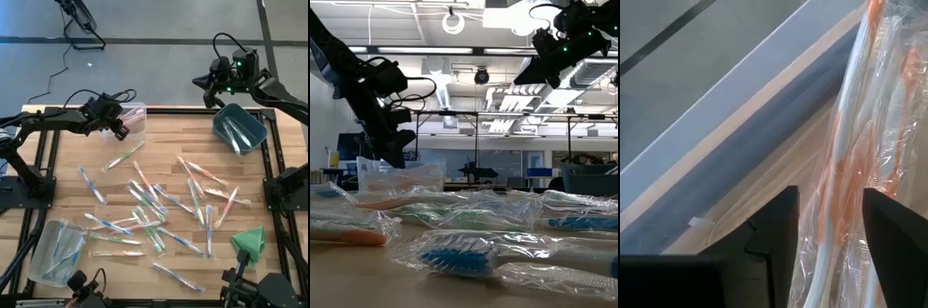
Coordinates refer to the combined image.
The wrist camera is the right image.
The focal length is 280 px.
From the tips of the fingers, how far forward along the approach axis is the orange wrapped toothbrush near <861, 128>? approx. 2.9 cm
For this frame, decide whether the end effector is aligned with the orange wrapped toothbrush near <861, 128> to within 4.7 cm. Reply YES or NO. YES
